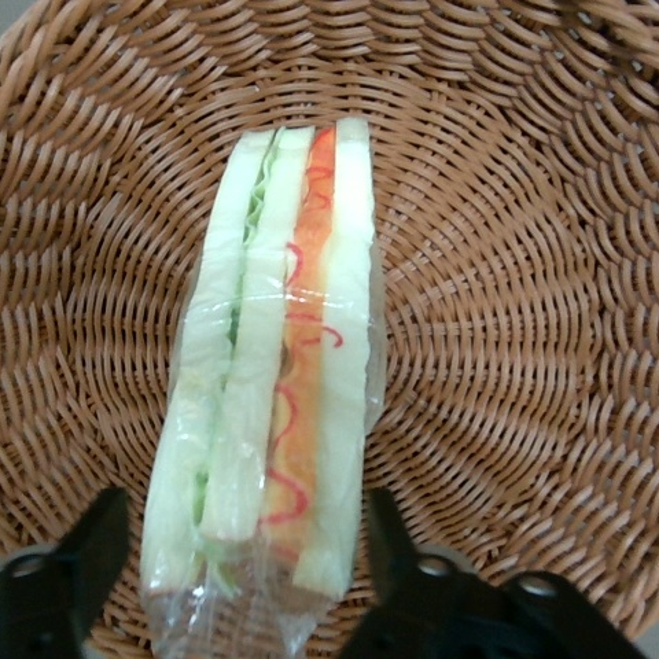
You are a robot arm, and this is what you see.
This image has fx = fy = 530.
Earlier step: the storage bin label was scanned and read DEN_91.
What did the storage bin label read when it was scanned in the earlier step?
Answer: The storage bin label read DEN_91.
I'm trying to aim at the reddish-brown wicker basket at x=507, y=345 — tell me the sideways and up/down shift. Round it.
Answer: Move 10 centimeters right and 4 centimeters up.
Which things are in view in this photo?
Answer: A sandwich in clear wrapping, a woven basket and two black gripper jaws are in view.
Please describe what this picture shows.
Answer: A sandwich in clear plastic wrapping lies in a round brown wicker basket, with the black jaws of a gripper visible at the lower edge.
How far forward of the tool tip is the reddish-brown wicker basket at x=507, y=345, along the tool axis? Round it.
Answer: The reddish-brown wicker basket at x=507, y=345: 5 centimeters.
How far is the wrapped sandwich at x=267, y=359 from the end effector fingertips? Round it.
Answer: 6 centimeters away.
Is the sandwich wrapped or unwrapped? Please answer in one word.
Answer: Wrapped
